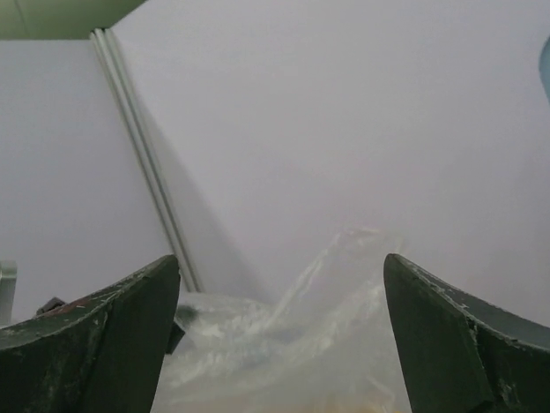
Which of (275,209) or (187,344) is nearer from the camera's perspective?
(187,344)

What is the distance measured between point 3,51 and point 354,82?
62.2cm

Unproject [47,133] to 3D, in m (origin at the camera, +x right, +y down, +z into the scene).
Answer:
(-0.429, -0.137, 0.733)

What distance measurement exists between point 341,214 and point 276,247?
0.567 feet

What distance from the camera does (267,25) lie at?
584mm

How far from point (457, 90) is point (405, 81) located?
0.07 m

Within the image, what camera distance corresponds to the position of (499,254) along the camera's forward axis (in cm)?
50.0

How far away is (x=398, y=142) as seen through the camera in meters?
0.53

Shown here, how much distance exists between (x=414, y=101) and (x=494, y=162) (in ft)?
0.42

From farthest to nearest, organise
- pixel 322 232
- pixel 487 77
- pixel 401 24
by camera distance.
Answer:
pixel 322 232 > pixel 401 24 > pixel 487 77

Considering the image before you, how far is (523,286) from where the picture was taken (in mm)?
495

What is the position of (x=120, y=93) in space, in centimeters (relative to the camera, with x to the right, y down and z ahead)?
(-33.0, -24.0, 82.8)

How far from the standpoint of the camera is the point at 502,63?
1.387ft

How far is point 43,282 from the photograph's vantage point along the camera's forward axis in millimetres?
706

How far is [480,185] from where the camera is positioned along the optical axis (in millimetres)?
484

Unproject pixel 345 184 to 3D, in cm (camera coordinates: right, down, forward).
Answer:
(11.4, -3.4, 60.4)

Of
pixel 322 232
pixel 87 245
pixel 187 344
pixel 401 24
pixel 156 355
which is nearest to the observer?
pixel 156 355

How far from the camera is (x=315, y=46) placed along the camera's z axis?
549 millimetres

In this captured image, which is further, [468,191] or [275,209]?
[275,209]

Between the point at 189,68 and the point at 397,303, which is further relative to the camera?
the point at 189,68

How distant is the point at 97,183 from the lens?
0.79 meters

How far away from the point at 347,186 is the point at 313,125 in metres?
0.11

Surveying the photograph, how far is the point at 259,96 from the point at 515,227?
429mm
